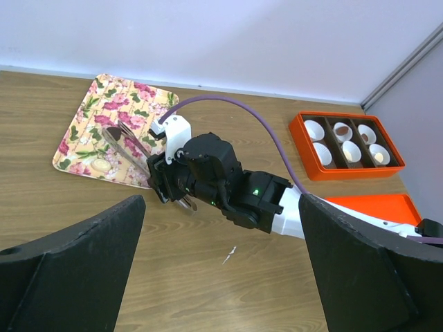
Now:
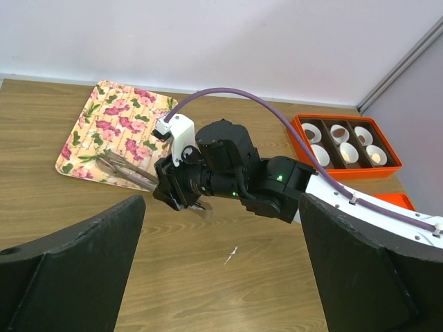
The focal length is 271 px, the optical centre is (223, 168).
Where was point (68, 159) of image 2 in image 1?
[65, 154]
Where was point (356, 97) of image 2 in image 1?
[360, 94]
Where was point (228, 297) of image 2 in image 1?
[226, 297]
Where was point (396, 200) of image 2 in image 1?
[397, 200]
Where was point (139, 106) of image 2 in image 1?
[139, 100]
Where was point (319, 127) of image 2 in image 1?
[322, 125]
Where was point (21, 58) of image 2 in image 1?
[17, 49]
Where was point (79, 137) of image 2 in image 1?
[77, 132]
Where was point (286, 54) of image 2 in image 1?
[290, 50]
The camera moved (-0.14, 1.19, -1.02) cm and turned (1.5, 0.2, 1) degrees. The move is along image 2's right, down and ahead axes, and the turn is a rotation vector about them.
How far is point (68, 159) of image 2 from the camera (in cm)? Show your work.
Same point in image 1: (65, 154)
Lens distortion: small
Without the rotation = (65, 154) rotated by (-1.5, -0.2, -1) degrees = (64, 164)
Disparity in y = 164 - 159 = 5 px, too small to triangulate
Depth ≈ 55.9 cm
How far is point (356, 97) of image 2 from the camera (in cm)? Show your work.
Same point in image 1: (360, 94)
Lens distortion: small
Without the rotation = (360, 94) rotated by (-1.5, -0.2, -1) degrees = (357, 99)
Disparity in y = 99 - 97 = 2 px, too small to triangulate
Depth ≈ 100.7 cm
